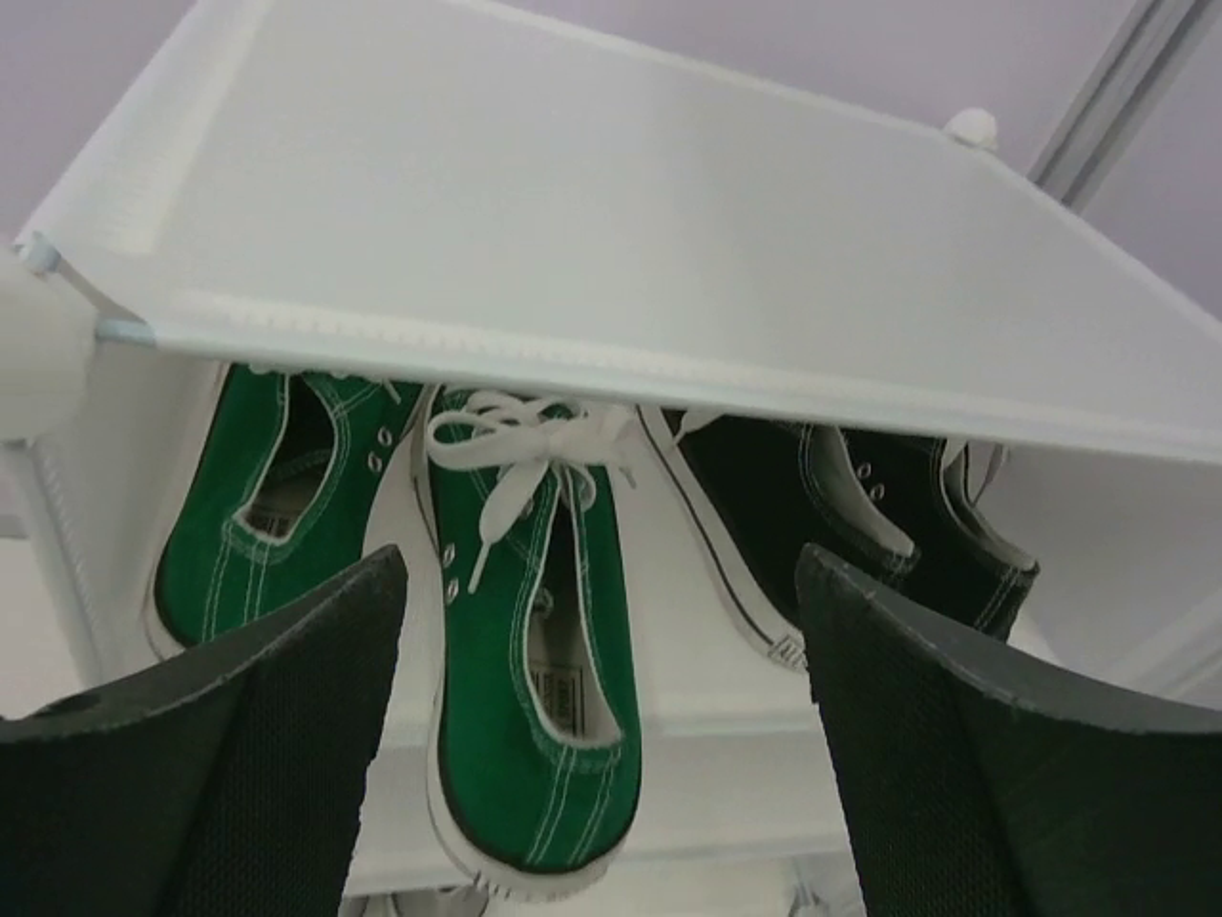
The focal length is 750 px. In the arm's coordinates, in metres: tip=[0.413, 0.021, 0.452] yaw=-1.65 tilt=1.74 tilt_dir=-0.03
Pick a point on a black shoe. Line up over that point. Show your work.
Black shoe: pixel (766, 486)
Where the gripper would land: (516, 782)
Offset right in the picture ≈ 0.103 m
Offset up in the picture ≈ 0.157 m
Picture right, in the arm's axes = (cos(yaw), sin(yaw)) = (cos(-1.65), sin(-1.65)) = (-0.079, -0.997)
Picture up, in the arm's axes = (-sin(yaw), cos(yaw)) = (0.997, -0.079)
Move = offset right × picture right + offset up × picture up = 0.103 × (-0.079, -0.997) + 0.157 × (0.997, -0.079) = (0.148, -0.115) m
Target = tip + move = (0.413, 0.021) + (0.148, -0.115) = (0.561, -0.094) m
Length of the move = √(0.148² + (-0.115)²) = 0.187 m
Lined up before moving (within 0.02 m)? 0.187 ≥ 0.02, so no
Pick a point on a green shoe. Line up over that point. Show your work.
Green shoe: pixel (537, 721)
Where the gripper would land: (516, 782)
Offset right in the picture ≈ 0.003 m
Offset up in the picture ≈ 0.013 m
Picture right, in the arm's axes = (cos(yaw), sin(yaw)) = (cos(-1.65), sin(-1.65)) = (-0.079, -0.997)
Picture up, in the arm's axes = (-sin(yaw), cos(yaw)) = (0.997, -0.079)
Move = offset right × picture right + offset up × picture up = 0.003 × (-0.079, -0.997) + 0.013 × (0.997, -0.079) = (0.013, -0.004) m
Target = tip + move = (0.413, 0.021) + (0.013, -0.004) = (0.426, 0.017) m
Length of the move = √(0.013² + (-0.004)²) = 0.014 m
Lined up before moving (within 0.02 m)? 0.014 < 0.02, so yes
